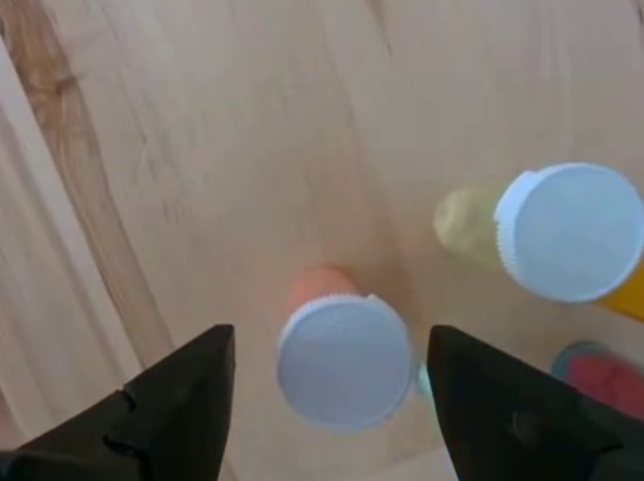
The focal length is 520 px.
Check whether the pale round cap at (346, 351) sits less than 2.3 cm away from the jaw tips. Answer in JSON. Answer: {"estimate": true}
